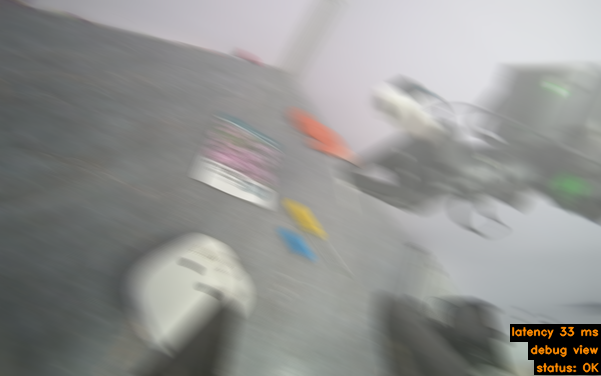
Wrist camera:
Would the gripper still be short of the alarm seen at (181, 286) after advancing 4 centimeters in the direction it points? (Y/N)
Y
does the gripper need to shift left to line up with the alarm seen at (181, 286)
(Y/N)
Y
